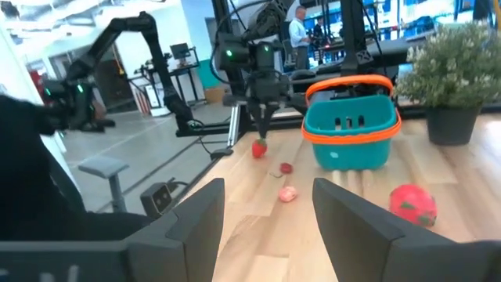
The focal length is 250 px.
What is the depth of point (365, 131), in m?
0.437
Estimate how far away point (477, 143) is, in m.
0.477
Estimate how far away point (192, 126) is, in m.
0.950
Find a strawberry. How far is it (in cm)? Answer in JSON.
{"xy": [260, 147], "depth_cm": 62.6}
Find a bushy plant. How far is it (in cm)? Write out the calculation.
Pixel: (452, 81)
Endpoints: (448, 27), (448, 106)
Apparent size = 106 − 27 = 79 px
Real size ≈ 14.0 cm
Depth = focal length × real size ÷ apparent size = 250 × 14.0 ÷ 79 = 44.3 cm
